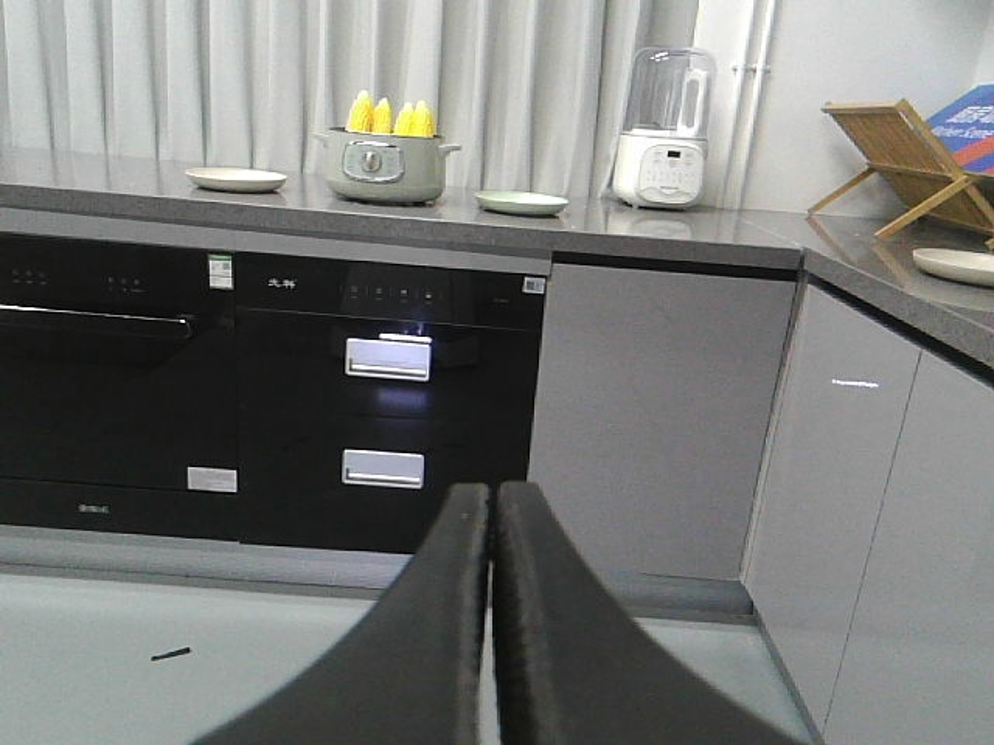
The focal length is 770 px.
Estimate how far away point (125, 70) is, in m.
1.897
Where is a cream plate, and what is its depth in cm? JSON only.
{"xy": [968, 267], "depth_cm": 112.9}
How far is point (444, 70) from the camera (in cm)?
190.4
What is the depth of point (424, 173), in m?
1.605
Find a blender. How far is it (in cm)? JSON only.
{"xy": [663, 135], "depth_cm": 179.8}
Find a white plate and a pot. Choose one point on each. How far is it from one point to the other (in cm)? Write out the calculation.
White plate: at (533, 202), depth ≈ 156.3 cm
Pot: at (392, 169), depth ≈ 157.2 cm
Difference in the image plane ≈ 29.6 cm
Depth difference = 157.2 - 156.3 = 0.9 cm
Distance = sqrt(difference in the image plane^2 + depth difference^2) = sqrt(29.6^2 + 0.9^2) = 29.6 cm
